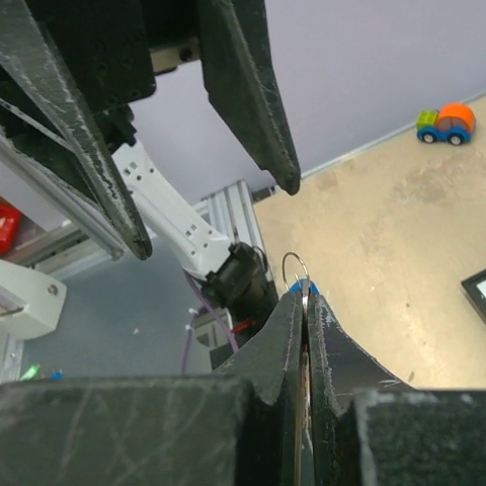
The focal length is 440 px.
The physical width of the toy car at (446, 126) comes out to 0.060 meters.
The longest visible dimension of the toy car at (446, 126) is 0.097 meters.
